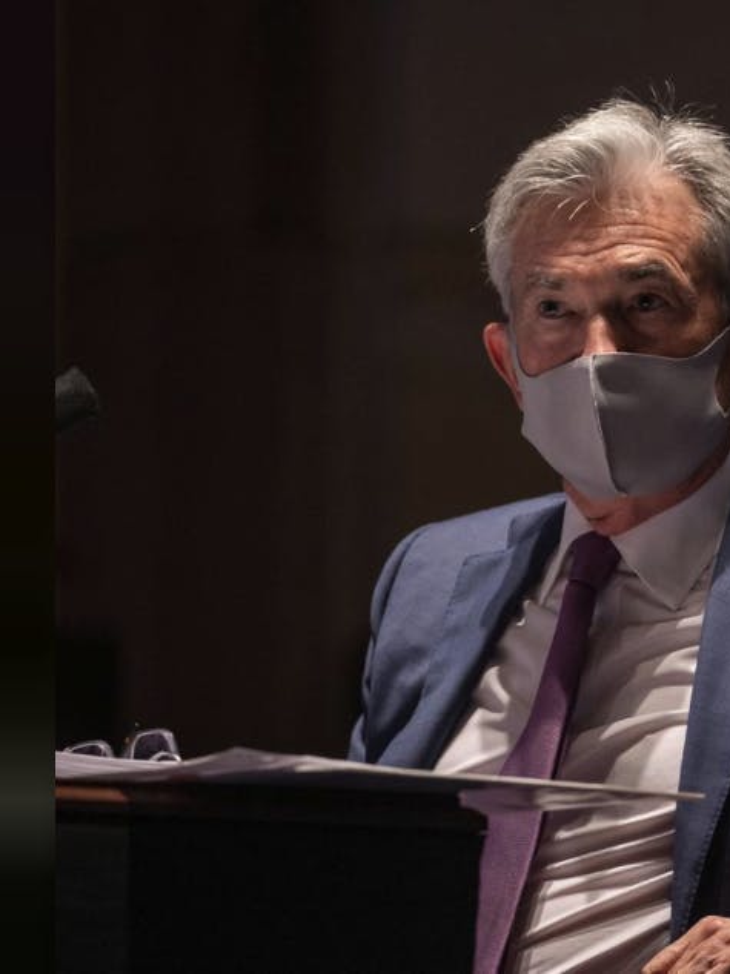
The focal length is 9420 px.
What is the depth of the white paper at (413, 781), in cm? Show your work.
Opposite edges: (56, 761), (701, 797)
Physical size ≈ 38.2 cm
Size in the image = √((701 − 56)² + (797 − 761)²) = 646 px
Distance from the camera = focal length × physical size ÷ size in the image = 9420 × 38.2 ÷ 646 = 557.0 cm
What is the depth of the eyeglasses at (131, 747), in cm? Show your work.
Opposite edges: (58, 751), (179, 751)
Physical size ≈ 7.6 cm
Size in the image = 179 − 58 = 121 px
Distance from the camera = focal length × physical size ÷ size in the image = 9420 × 7.6 ÷ 121 = 591.7 cm
